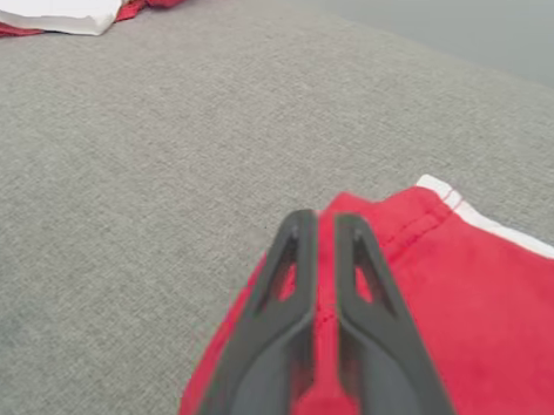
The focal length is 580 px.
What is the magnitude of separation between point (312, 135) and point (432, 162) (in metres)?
0.065

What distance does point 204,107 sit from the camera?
0.332 meters

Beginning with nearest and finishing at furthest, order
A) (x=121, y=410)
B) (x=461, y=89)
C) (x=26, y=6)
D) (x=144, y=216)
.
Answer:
(x=121, y=410)
(x=144, y=216)
(x=461, y=89)
(x=26, y=6)

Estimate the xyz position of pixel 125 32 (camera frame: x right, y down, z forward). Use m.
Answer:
(-0.110, -0.128, 0.420)

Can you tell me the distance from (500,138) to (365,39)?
158 mm

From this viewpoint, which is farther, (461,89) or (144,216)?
(461,89)

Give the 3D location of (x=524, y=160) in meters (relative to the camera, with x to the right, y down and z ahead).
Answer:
(0.128, -0.025, 0.294)

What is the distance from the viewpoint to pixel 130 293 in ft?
0.767

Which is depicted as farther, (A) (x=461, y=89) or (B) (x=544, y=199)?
(A) (x=461, y=89)

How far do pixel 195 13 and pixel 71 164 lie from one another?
203mm

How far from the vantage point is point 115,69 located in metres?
0.370

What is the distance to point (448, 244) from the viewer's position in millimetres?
184

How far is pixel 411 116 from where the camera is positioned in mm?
325

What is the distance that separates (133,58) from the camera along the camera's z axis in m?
0.383

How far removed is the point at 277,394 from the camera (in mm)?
71

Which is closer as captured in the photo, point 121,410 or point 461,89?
point 121,410

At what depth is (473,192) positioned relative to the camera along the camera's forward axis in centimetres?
27.1

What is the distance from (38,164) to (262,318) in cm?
25.2

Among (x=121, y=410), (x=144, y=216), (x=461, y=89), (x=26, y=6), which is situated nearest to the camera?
(x=121, y=410)

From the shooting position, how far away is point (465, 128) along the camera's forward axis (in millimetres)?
318

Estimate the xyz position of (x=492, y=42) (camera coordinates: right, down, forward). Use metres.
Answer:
(0.256, -0.196, 0.667)

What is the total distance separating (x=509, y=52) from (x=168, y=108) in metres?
0.483

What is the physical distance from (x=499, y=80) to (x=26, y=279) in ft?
1.027
